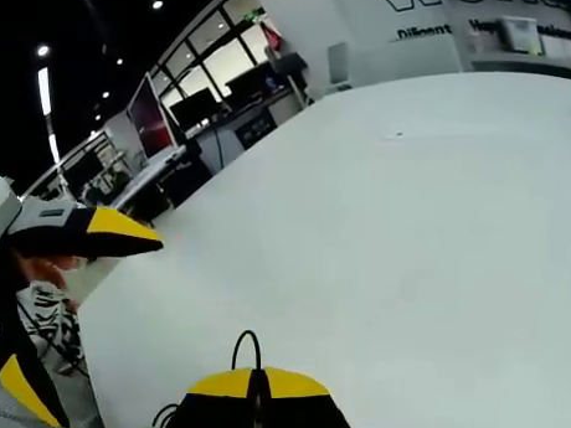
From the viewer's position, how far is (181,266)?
366 millimetres

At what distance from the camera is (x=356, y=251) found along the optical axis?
9.55 inches

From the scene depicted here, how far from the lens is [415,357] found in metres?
0.14

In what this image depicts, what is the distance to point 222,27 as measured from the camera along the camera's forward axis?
302.4 cm

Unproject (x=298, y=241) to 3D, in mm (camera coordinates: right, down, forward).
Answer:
(15, 31, 296)

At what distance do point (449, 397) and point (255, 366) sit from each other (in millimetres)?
146

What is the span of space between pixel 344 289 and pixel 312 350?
0.196 feet

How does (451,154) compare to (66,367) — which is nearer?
(451,154)

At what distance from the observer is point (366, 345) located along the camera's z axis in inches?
6.30

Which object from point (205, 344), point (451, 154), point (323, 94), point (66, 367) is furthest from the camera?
point (323, 94)

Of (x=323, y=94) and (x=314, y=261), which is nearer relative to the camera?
(x=314, y=261)

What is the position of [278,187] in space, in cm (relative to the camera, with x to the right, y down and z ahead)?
(-1.1, -4.4, 44.1)

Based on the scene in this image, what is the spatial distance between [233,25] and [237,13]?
0.682 feet

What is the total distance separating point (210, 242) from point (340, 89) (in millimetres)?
2036

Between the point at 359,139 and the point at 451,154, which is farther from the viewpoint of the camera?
the point at 359,139

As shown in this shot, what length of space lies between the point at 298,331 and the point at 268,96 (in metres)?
2.45

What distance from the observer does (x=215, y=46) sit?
10.803 ft

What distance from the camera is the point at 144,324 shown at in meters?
0.28

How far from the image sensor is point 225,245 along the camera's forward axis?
0.36 metres

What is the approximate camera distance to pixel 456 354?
0.405 feet

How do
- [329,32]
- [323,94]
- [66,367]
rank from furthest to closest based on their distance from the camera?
1. [323,94]
2. [329,32]
3. [66,367]

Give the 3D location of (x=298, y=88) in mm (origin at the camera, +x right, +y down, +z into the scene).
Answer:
(148, -1212, 2333)

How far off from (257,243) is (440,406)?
0.27 m
